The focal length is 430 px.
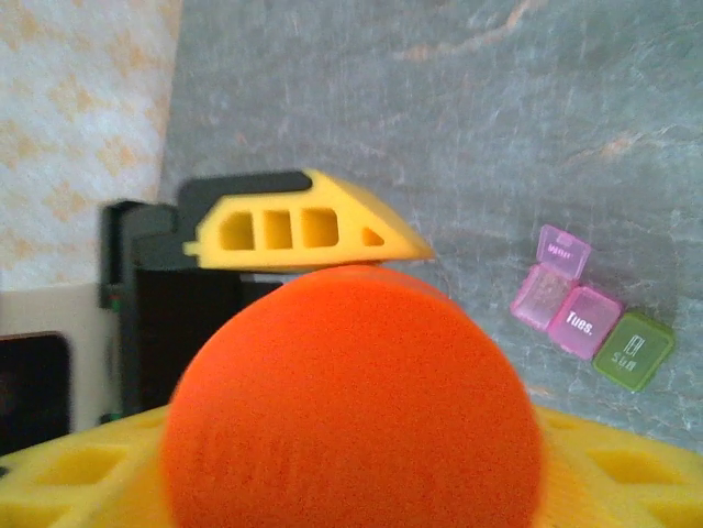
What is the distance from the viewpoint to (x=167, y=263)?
0.123 meters

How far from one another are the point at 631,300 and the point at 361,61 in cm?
28.2

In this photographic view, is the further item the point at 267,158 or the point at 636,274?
the point at 267,158

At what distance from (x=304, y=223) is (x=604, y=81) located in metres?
0.242

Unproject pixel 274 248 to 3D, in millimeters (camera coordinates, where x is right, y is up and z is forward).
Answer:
(-22, 3, 118)

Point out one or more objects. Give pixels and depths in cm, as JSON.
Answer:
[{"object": "cap", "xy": [352, 396], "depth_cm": 6.1}]

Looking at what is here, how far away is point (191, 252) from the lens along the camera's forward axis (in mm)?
121

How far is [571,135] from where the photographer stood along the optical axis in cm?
27.4

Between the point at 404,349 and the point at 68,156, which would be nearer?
the point at 404,349

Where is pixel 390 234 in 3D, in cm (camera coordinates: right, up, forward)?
(0.9, 0.6, 10.9)

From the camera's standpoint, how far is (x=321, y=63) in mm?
405

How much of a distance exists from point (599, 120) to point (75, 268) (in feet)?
2.324

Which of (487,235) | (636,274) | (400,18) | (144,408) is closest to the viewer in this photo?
(144,408)

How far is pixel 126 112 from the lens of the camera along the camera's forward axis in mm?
620

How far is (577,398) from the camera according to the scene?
0.934ft

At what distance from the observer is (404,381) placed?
61 mm

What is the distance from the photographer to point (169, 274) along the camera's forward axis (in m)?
0.136

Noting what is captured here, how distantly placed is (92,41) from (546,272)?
618 millimetres
